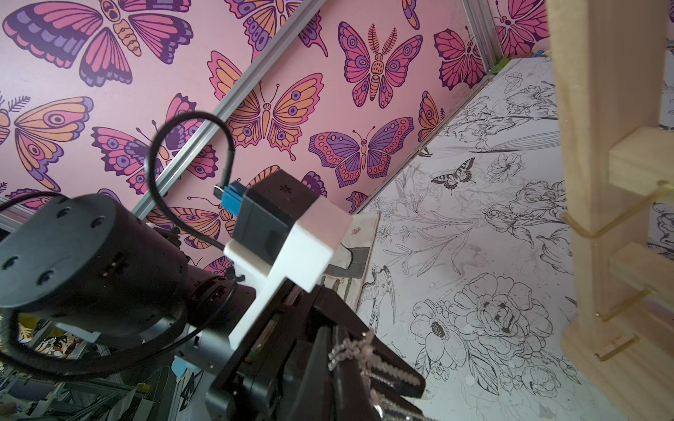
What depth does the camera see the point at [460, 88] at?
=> 66.5 cm
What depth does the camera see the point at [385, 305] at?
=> 43.5 cm
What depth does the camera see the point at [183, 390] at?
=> 72.2 cm
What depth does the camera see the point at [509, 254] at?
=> 34.8 cm
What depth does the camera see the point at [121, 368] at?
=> 13.2 cm
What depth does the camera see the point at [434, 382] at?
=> 32.4 cm
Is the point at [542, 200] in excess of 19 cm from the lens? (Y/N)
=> Y
